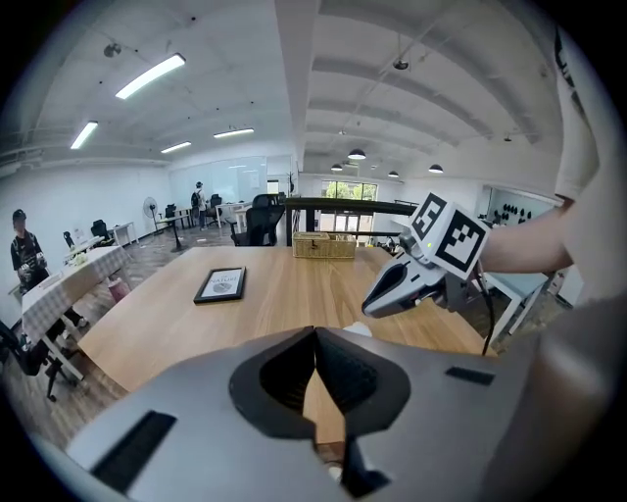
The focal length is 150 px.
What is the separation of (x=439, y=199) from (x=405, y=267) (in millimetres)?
106

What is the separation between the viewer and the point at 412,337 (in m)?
0.309

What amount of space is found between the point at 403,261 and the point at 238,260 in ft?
2.304

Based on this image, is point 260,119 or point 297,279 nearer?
point 297,279

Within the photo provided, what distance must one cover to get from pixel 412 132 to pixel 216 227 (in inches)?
319.16

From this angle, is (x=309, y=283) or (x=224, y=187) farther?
(x=224, y=187)

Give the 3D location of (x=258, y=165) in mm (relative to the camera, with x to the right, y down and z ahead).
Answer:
(-2055, -3289, 4865)

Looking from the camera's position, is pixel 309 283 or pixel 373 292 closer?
pixel 373 292

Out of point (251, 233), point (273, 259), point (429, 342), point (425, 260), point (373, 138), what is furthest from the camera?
point (373, 138)

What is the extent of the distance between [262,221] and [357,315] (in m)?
1.622

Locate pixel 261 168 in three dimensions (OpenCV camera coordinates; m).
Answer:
(-1.950, -3.185, 4.925)

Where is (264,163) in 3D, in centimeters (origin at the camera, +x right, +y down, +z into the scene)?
(-182.9, -335.1, 486.4)

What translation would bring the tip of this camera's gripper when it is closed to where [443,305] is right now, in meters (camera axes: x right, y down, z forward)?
(0.188, 0.026, 0.063)

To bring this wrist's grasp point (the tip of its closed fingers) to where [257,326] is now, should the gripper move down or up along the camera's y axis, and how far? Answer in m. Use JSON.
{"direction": "down", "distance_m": 0.135}

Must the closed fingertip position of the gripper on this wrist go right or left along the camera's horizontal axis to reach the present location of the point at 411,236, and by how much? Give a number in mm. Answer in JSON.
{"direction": "right", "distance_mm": 130}

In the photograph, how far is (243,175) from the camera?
4940mm

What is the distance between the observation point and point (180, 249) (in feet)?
9.647

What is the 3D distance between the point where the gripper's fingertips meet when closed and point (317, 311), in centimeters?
32.2

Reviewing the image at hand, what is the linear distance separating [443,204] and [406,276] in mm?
106

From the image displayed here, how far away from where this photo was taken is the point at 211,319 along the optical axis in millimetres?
346

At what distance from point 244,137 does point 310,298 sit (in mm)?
6220

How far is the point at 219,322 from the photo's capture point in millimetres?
341

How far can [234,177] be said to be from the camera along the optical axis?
4.943m

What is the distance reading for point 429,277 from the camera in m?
0.149

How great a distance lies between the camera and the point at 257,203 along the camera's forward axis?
1536 millimetres

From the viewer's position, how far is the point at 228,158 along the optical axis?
4594mm

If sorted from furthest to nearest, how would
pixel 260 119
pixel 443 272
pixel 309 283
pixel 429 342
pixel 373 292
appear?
pixel 260 119
pixel 309 283
pixel 429 342
pixel 373 292
pixel 443 272
